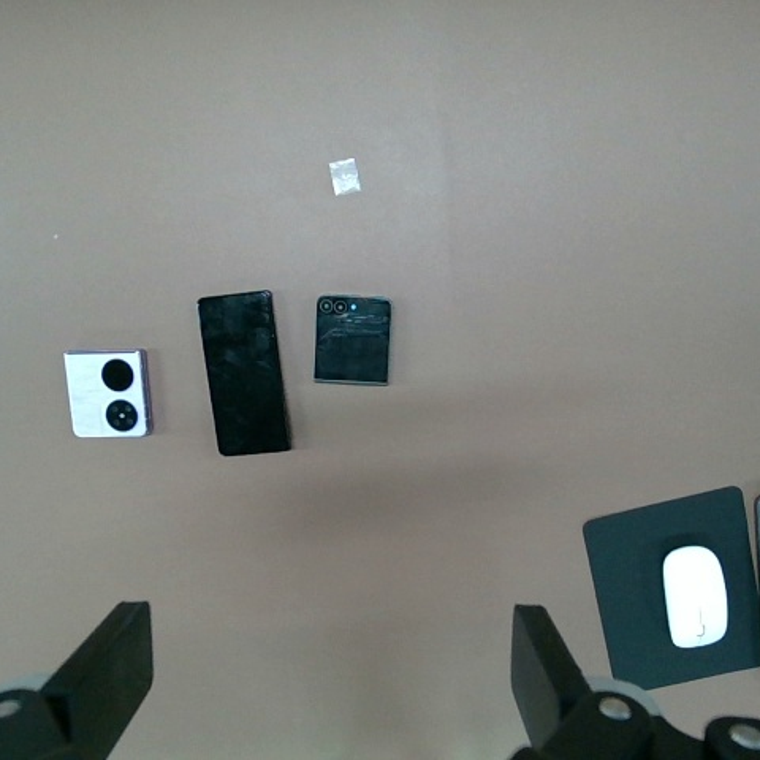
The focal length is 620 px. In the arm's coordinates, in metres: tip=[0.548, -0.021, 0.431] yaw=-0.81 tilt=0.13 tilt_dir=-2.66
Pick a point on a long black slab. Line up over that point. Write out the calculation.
Long black slab: pixel (244, 372)
Spot straight below the gripper: (377, 356)
Offset right in the picture ≈ -0.129 m
Offset up in the picture ≈ -0.014 m
Picture right, in the arm's axes = (cos(yaw), sin(yaw)) = (cos(-0.81), sin(-0.81)) = (0.689, -0.724)
Picture up, in the arm's axes = (-sin(yaw), cos(yaw)) = (0.724, 0.689)
Move = offset right * picture right + offset up * picture up = -0.129 * (0.689, -0.724) + (-0.014) * (0.724, 0.689) = (-0.099, 0.084) m
New position = tip + move = (0.548, -0.021) + (-0.099, 0.084) = (0.449, 0.063) m
Distance to move = sqrt((-0.099)^2 + 0.084^2) = 0.130 m
Lined up before the move (within 0.02 m)? 0.130 >= 0.02, so no
